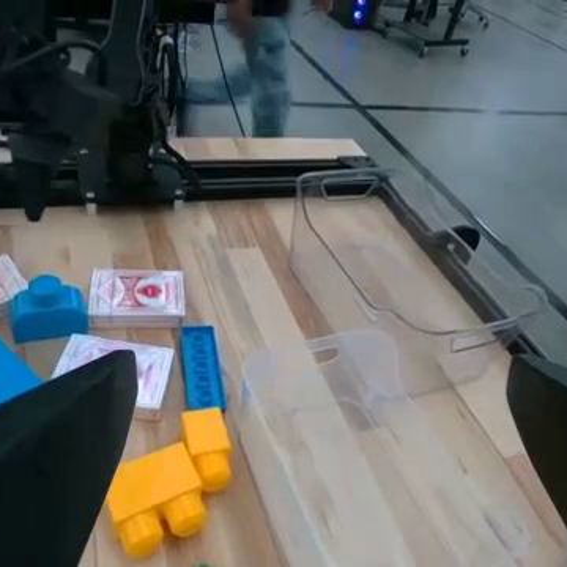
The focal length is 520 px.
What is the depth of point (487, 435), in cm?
48.4
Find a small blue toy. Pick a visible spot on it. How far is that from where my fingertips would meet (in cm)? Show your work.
Where the fingertips would meet: pixel (326, 373), depth ≈ 10.9 cm
Small blue toy: pixel (48, 306), depth ≈ 45.3 cm
Forward = object depth - fingertip depth = 45.3 - 10.9 = 34.4 cm
Right of the fingertips ≈ -21.3 cm
Down from the fingertips ≈ 0.0 cm
Straight-line distance = sqrt(forward^2 + right^2 + down^2) = sqrt(34.4^2 + (-21.3)^2 + 0.0^2) = 40.5 cm
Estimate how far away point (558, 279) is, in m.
2.328
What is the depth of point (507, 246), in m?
2.458
